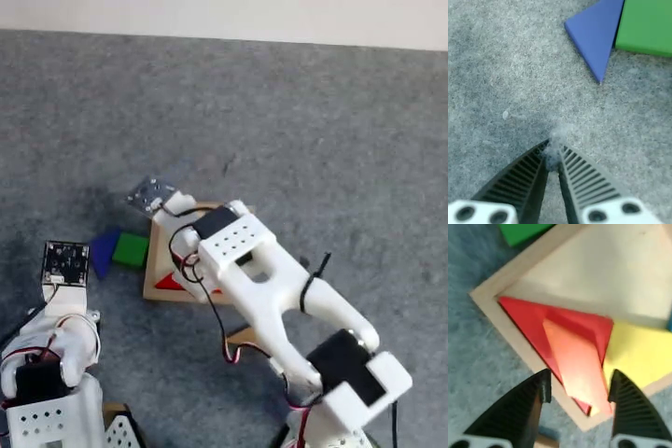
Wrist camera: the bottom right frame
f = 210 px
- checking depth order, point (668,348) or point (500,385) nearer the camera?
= point (668,348)
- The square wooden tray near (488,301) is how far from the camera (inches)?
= 4.9
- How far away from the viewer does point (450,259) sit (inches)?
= 4.9
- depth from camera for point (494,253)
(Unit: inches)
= 4.9
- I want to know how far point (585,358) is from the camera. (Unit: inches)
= 5.1
